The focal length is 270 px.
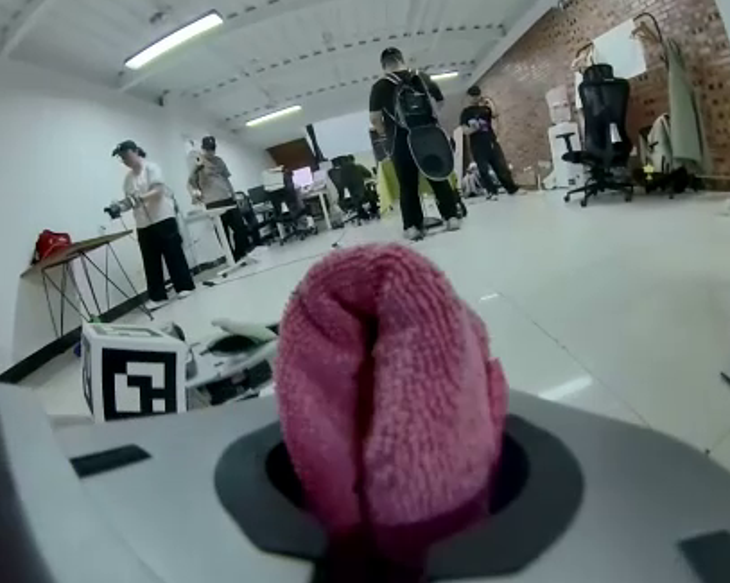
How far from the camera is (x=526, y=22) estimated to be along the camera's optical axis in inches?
88.78

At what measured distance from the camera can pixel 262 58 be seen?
3.076 meters

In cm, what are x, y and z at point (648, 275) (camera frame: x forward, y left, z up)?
(67.3, -101.9, 1.0)

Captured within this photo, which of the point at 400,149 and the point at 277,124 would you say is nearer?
the point at 400,149

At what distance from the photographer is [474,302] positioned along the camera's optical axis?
983mm

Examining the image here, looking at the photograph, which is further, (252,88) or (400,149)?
(252,88)

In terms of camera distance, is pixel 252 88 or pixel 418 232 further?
pixel 252 88

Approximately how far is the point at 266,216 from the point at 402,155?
4.013 metres

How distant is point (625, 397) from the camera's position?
0.394 m

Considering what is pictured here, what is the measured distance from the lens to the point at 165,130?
3.315m

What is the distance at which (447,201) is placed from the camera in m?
2.139

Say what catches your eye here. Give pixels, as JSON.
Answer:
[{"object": "bunched red cloth", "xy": [386, 402]}]

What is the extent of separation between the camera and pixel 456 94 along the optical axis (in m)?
4.905

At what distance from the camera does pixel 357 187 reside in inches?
162.69

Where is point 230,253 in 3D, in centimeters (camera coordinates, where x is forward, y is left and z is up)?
(314.9, 164.2, 41.4)

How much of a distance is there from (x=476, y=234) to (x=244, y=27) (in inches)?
134.38

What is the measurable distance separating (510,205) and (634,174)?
1.312 meters

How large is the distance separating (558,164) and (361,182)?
2982 millimetres
